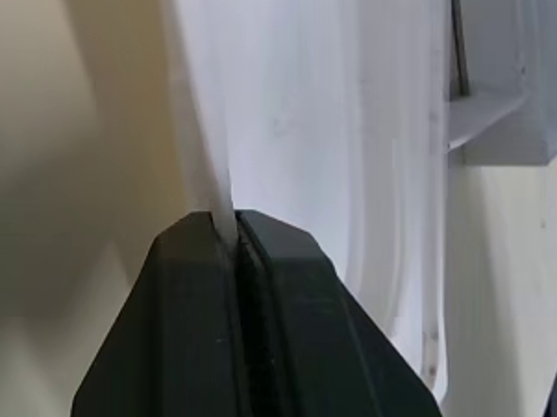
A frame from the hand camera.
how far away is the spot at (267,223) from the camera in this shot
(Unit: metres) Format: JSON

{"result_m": 0.091}

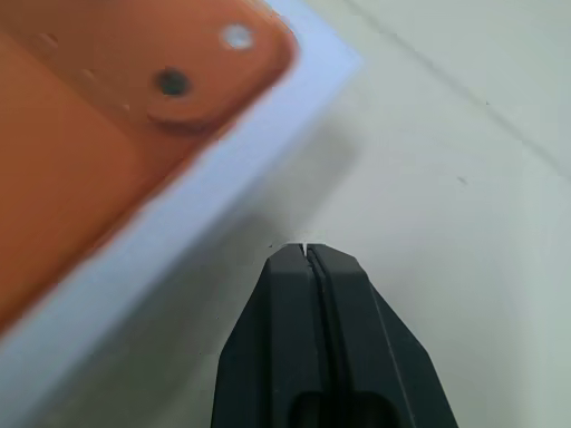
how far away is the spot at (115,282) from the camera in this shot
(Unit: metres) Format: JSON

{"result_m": 0.073}

